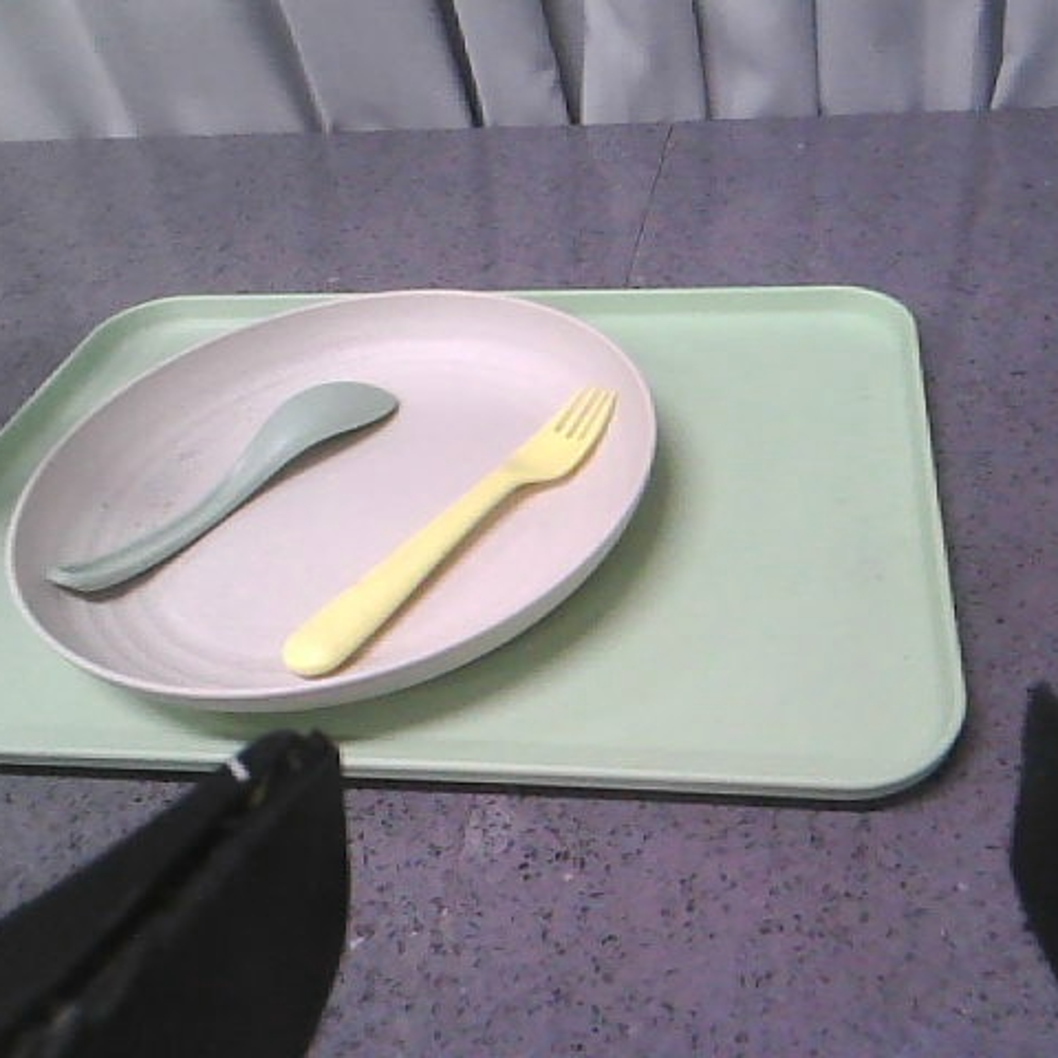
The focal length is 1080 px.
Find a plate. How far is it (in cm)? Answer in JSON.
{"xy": [477, 364], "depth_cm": 46.5}
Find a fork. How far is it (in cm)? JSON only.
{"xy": [336, 633], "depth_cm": 35.0}
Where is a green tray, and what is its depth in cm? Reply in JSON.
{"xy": [757, 644], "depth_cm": 34.3}
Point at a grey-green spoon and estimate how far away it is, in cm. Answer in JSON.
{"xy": [331, 408], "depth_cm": 43.7}
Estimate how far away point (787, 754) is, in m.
0.311
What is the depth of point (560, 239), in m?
0.576
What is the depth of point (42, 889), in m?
0.303
